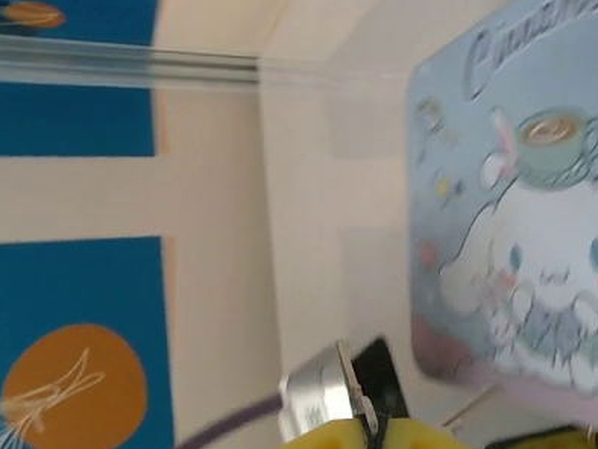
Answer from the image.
Prompt: What distance separates the spot at 184,178 from the camera? Use a full sentence.
Response: The spot at 184,178 has a depth from the camera of 84.3 cm.

Prompt: So how far away from us is the spot at 393,335 in this picture? Use a full sentence.
Response: The spot at 393,335 is at a depth of 44.7 cm.

Prompt: Which object has the greater depth, the spot at 161,150 or the spot at 428,342? Use a full sentence.
Response: Depth comparison of the spot at 161,150 and the spot at 428,342: the farther is the spot at 161,150.

Prompt: Estimate depth: the spot at 287,248. Use a full sentence.
Response: The camera is separated from the spot at 287,248 by 71.3 cm.

